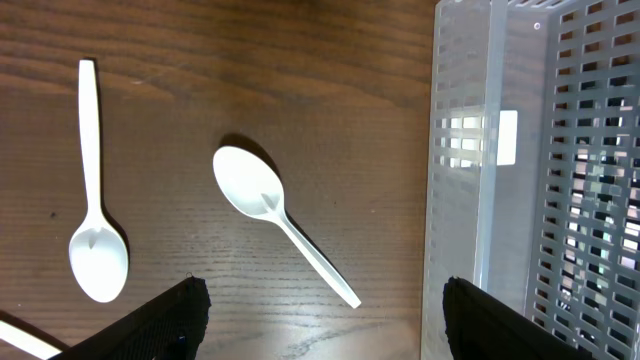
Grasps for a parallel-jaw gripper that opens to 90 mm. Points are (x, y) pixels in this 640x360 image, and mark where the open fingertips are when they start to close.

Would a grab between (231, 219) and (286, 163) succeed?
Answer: Yes

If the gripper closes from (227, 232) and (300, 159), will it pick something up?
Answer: Yes

